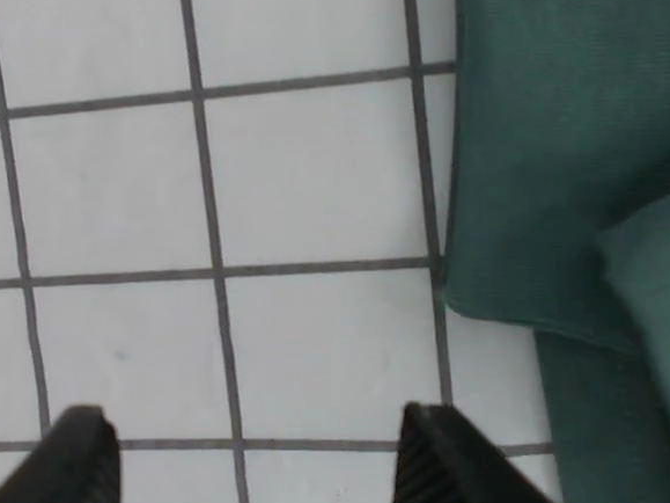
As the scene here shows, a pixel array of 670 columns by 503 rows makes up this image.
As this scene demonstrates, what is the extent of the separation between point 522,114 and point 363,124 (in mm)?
32

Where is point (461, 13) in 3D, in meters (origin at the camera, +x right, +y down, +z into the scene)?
(0.024, -0.046, 0.202)

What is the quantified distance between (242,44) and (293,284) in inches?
2.07

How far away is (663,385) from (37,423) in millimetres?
139

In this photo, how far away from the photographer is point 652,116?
204 mm

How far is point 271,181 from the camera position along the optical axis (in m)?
0.224

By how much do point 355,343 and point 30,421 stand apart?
0.268 feet

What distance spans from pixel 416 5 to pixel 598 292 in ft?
0.221

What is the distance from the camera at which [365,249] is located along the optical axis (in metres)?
0.222

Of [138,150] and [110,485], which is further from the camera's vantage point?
[138,150]

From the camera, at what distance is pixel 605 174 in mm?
208

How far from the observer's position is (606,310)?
212mm

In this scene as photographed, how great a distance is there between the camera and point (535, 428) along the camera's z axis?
222mm

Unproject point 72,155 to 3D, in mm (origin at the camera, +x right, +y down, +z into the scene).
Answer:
(-59, -22, 231)

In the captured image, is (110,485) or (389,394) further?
(389,394)

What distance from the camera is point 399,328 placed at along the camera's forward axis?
0.224 meters

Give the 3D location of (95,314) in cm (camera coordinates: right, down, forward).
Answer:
(-5.5, 1.5, 23.7)

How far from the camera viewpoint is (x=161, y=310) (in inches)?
9.19

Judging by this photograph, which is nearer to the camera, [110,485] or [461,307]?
[110,485]

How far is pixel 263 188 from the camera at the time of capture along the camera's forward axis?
0.736 ft

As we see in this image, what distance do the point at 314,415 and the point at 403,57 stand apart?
0.261 ft
